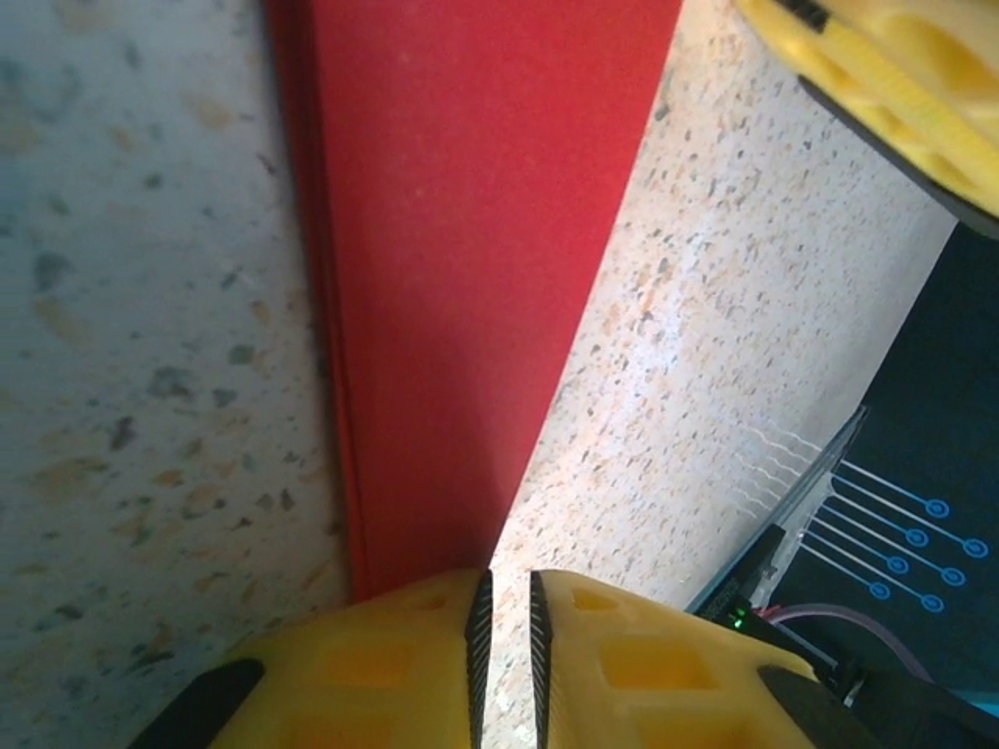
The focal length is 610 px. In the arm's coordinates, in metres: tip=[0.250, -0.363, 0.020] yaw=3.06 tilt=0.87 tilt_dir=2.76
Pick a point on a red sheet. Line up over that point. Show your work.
Red sheet: at (465, 133)
Spot straight below the gripper: (472, 567)
Offset right in the picture ≈ 0.001 m
Offset up in the picture ≈ 0.068 m
Picture right, in the arm's axes = (cos(yaw), sin(yaw)) = (cos(3.06), sin(3.06)) = (-0.997, 0.082)
Picture up, in the arm's axes = (-sin(yaw), cos(yaw)) = (-0.082, -0.997)
Move = offset right × picture right + offset up × picture up = 0.001 × (-0.997, 0.082) + 0.068 × (-0.082, -0.997) = (-0.007, -0.068) m
Goal = tip + move = (0.250, -0.363) + (-0.007, -0.068) = (0.243, -0.431) m
Distance to move = √((-0.007)² + (-0.068)²) = 0.068 m
Lined up to begin with (within 0.02 m)? 0.068 ≥ 0.02, so no
